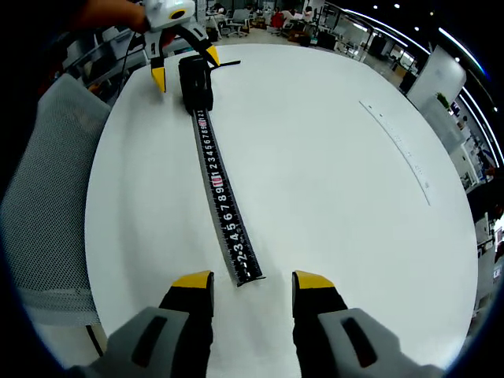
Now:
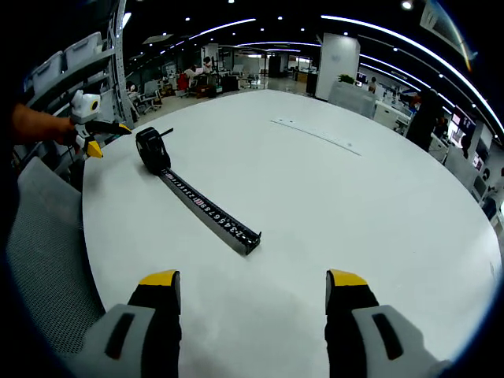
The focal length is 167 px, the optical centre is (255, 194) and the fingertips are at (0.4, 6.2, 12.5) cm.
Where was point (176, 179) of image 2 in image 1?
[208, 132]
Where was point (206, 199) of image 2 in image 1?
[228, 182]
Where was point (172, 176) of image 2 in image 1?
[206, 125]
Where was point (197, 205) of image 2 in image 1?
[212, 185]
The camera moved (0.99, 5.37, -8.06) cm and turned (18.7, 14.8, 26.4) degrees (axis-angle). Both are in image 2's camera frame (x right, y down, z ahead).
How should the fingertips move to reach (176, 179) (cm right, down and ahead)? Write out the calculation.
Match in image 1: (208, 132)
Lens distortion: small
With the camera's turn undone = (208, 132) rotated by (-18.7, -14.8, -26.4) degrees = (148, 223)
Disparity in y = 223 − 179 = 44 px
Pixels from centre = 223 − 194 = 29 px
Depth = (focal length × move down − pixels from centre × move ahead) ÷ disparity = (167 × 5.37 − 29 × (-8.06)) ÷ 44 = (896.79 − (-233.74)) ÷ 44 = 1130.53 ÷ 44 = 25.7 cm
Right of the camera ≈ -13.1 cm
Down from the camera ≈ -2.5 cm
Offset = (right, down, depth) − fingertips = (-13.1, -2.5, 25.7) − (0.4, 6.2, 12.5) = (-13.5, -8.7, 13.2) cm
If I closed now, would that point be between the fingertips? no
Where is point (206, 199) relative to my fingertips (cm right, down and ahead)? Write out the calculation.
Match in image 1: (228, 182)
Lens distortion: small
With the camera's turn undone = (228, 182) rotated by (-18.7, -14.8, -26.4) degrees = (190, 263)
Disparity in y = 263 − 199 = 64 px
Pixels from centre = 263 − 194 = 69 px
Depth = (focal length × move down − pixels from centre × move ahead) ÷ disparity = (167 × 5.37 − 69 × (-8.06)) ÷ 64 = (896.79 − (-556.14)) ÷ 64 = 1452.93 ÷ 64 = 22.7 cm
Right of the camera = (x − centre x) × depth ÷ focal length = (206 − 255) × 22.7 ÷ 167 = -6.7 cm
Down from the camera = (y − centre y) × depth ÷ focal length = (199 − 194) × 22.7 ÷ 167 = 0.7 cm
Offset = (right, down, depth) − fingertips = (-6.7, 0.7, 22.7) − (0.4, 6.2, 12.5) = (-7.1, -5.5, 10.2) cm
If I closed now, would that point be between the fingertips? no
